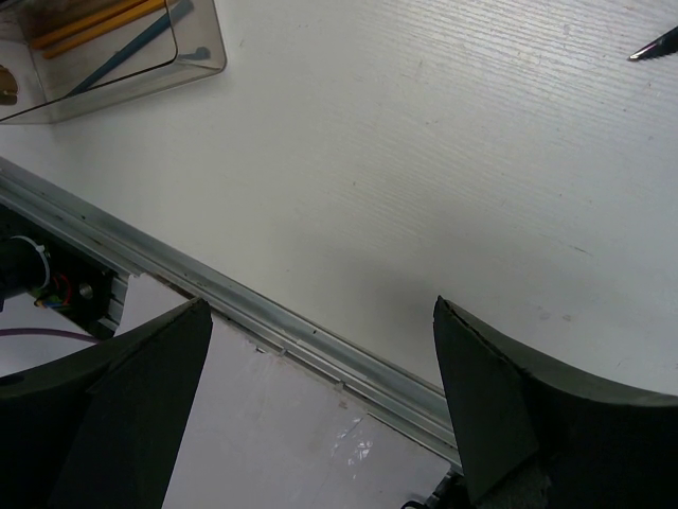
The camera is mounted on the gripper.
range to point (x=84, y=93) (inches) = 14.2
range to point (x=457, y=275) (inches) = 12.8
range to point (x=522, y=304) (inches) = 12.4
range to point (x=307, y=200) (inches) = 13.9
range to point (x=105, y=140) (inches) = 16.1
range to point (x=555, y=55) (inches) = 10.3
